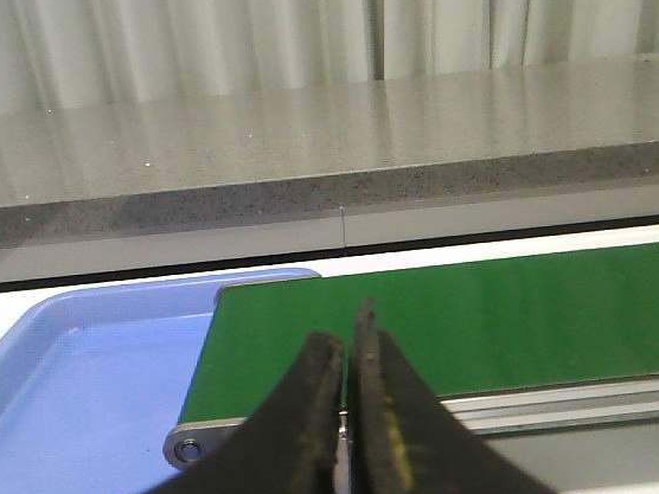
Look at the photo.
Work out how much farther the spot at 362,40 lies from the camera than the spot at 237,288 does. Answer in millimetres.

649 mm

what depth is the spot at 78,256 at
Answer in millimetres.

638 mm

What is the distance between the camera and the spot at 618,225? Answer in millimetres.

628 mm

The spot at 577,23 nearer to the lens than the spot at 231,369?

no

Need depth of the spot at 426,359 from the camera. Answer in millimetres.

334 mm

